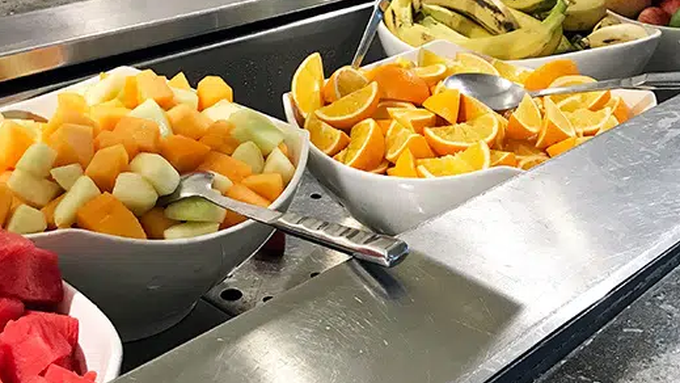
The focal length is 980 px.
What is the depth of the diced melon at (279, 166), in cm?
85.3
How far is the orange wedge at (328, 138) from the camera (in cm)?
94.5
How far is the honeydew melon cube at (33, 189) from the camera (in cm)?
75.4
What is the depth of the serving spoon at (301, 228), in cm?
68.5
